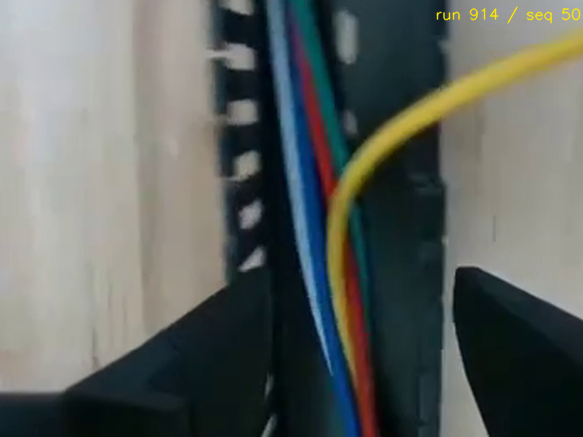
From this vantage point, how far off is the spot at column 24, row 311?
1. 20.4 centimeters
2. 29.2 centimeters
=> 1.
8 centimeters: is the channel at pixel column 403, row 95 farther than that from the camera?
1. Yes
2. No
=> 1.
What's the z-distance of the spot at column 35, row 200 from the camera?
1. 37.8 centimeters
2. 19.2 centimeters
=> 2.
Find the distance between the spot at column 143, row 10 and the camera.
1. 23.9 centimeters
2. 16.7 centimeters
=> 2.
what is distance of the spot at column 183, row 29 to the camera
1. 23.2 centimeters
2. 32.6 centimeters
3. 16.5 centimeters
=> 3.
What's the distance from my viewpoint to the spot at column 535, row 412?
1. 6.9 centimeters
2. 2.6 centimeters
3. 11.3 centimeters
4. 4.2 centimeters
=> 1.
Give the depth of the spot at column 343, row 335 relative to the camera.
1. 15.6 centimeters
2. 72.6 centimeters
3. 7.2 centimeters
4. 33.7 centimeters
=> 1.
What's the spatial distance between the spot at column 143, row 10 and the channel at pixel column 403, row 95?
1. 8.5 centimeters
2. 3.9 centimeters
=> 1.
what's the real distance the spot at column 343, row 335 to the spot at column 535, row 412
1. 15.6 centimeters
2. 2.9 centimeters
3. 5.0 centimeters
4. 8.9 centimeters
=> 4.
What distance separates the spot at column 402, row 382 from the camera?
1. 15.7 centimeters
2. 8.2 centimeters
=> 1.
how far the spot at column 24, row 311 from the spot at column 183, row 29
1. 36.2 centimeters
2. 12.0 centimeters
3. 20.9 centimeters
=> 2.
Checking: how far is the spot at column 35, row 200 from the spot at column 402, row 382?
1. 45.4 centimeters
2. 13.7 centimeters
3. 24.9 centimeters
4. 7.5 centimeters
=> 2.
